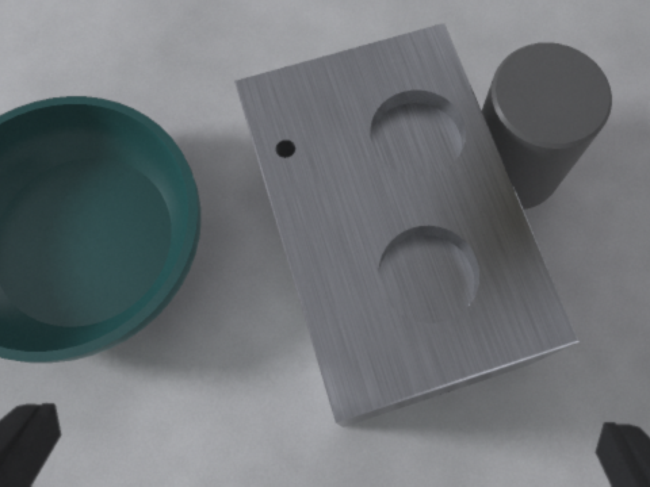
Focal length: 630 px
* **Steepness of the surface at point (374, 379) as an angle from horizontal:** 0 deg
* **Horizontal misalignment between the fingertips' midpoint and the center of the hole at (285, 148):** 8.2 cm
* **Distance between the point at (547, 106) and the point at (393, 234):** 6.3 cm
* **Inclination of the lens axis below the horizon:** 72 deg
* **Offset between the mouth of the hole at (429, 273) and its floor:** 0.9 cm
